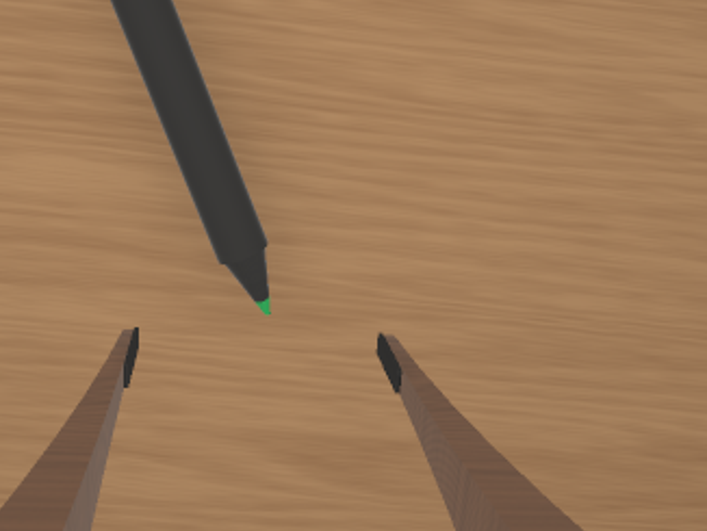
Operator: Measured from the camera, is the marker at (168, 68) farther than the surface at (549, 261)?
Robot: no
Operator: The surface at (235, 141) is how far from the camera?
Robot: Estimated at 0.213 m.
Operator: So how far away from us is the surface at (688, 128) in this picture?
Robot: The surface at (688, 128) sits about 0.241 m away.
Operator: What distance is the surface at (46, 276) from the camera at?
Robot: 0.213 m.
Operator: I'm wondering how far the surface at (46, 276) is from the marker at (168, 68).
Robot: It comes to 0.079 m.
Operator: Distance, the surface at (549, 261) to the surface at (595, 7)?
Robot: My estimate is 0.080 m.
